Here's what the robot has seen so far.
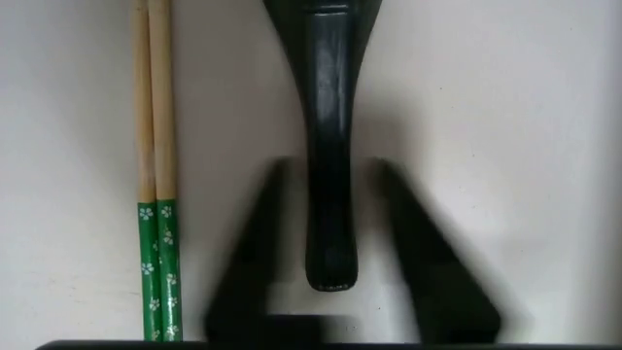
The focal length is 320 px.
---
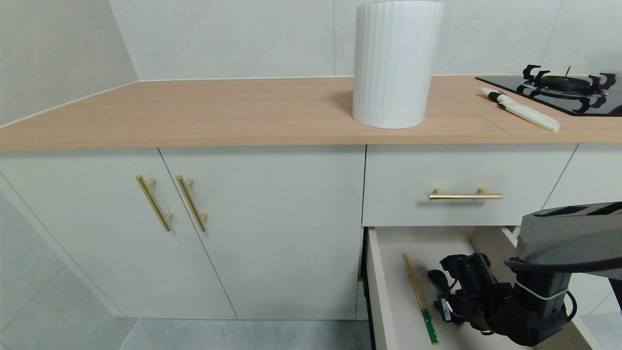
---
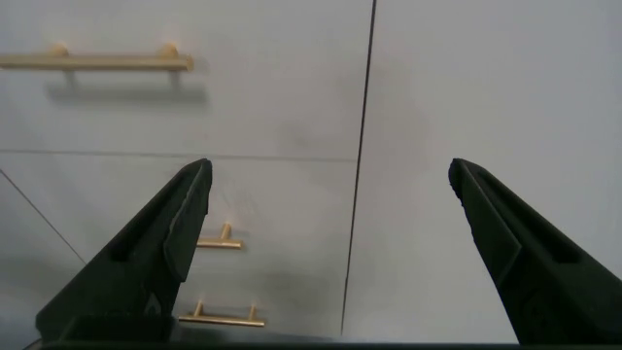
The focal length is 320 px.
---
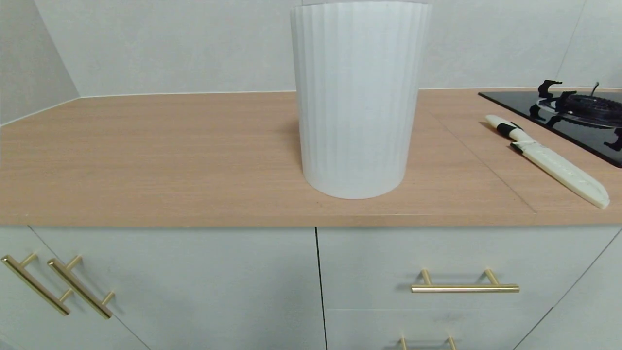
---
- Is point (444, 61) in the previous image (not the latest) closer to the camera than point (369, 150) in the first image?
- No.
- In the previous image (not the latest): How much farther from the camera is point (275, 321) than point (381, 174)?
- 293 millimeters.
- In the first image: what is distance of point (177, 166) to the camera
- 146 millimeters.
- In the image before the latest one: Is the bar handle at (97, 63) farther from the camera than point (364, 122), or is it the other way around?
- Point (364, 122).
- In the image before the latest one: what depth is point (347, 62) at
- 241 millimeters.
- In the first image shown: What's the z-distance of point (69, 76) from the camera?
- 137 millimeters.
